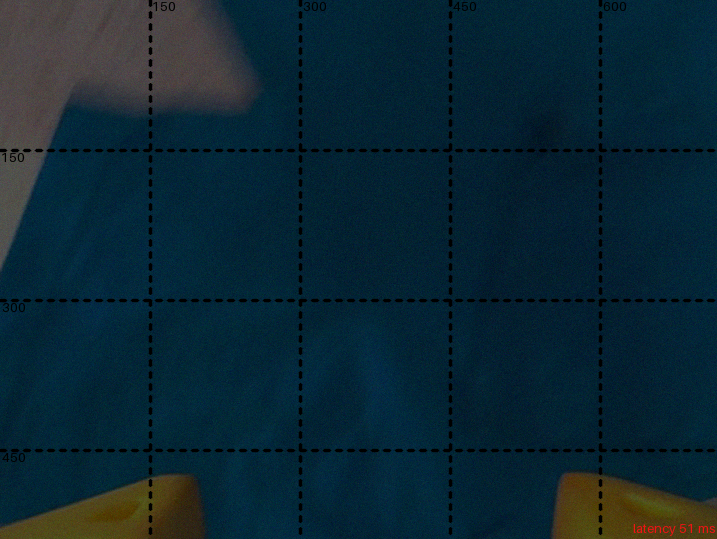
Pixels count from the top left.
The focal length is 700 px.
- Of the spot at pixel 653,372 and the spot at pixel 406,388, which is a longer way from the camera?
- the spot at pixel 653,372
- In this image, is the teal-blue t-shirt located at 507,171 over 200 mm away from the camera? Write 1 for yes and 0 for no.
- 1
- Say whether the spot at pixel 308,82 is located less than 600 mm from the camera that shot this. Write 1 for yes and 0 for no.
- 1
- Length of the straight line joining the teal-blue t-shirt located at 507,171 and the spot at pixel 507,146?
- 12 mm
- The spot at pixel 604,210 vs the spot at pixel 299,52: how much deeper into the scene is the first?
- 63 mm
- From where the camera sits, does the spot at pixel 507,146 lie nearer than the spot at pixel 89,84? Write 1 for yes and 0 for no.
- 0
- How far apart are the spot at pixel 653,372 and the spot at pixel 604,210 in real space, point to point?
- 92 mm
